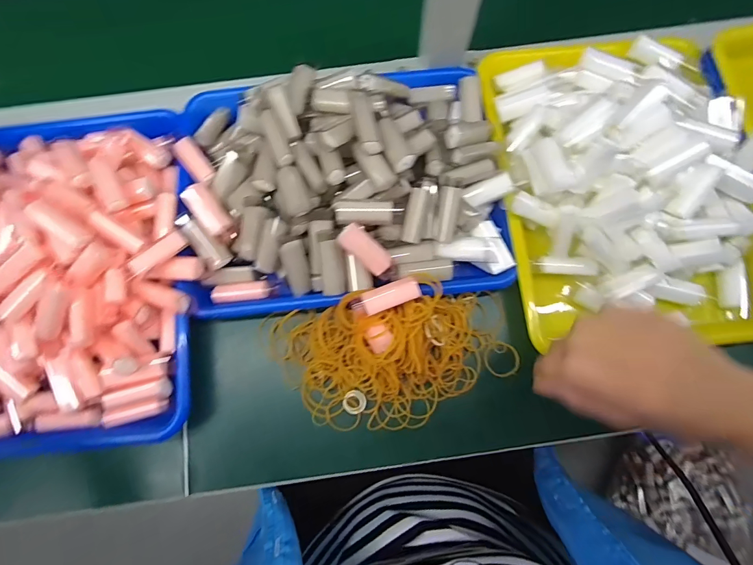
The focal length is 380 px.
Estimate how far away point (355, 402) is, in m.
0.353
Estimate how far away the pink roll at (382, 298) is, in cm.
34.1
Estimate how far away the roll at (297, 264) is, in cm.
35.6
